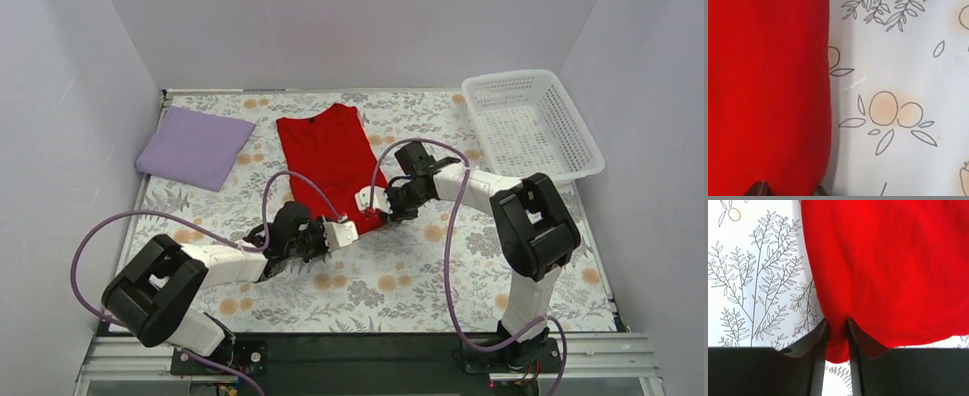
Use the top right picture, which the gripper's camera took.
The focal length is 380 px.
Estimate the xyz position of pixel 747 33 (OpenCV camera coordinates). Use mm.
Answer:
(-36, -26, 151)

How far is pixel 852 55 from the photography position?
0.493ft

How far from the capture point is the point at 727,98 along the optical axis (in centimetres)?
15.2

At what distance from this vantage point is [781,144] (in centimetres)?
14.5

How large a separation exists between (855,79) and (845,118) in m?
0.016

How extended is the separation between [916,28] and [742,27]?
0.067 metres

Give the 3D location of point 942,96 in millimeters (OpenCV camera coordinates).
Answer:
(37, 0, 140)

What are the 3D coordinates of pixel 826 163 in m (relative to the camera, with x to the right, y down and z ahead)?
(-0.005, 0.026, 0.146)

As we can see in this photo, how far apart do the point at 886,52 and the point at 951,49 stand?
0.073 feet

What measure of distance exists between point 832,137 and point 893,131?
2.4cm

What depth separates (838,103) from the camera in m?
0.150

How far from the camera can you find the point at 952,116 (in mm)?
139

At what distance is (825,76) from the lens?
0.147 m

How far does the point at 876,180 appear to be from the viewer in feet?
0.471

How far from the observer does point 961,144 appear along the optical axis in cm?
13.7

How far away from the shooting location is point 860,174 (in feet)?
0.477

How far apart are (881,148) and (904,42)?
4.0 centimetres

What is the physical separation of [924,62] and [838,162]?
0.049 meters
